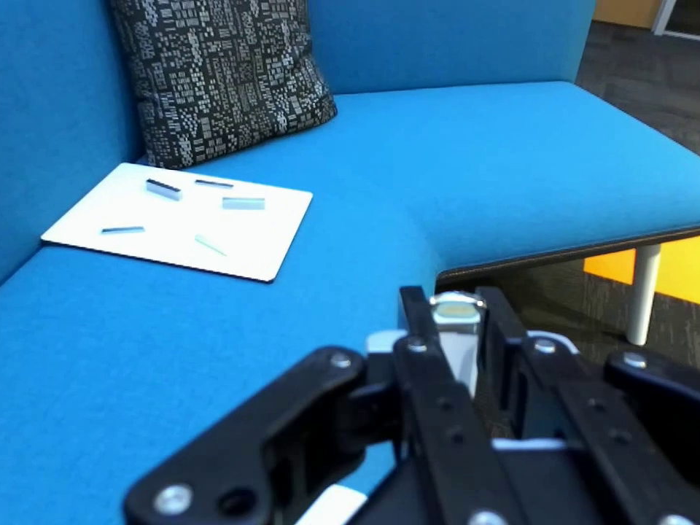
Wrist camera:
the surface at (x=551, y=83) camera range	47.4 inches
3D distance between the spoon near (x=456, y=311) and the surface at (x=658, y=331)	50.1 inches
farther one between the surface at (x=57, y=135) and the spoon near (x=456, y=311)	the surface at (x=57, y=135)
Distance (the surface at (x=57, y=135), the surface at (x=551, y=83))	39.7 inches
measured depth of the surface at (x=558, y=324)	47.9 inches
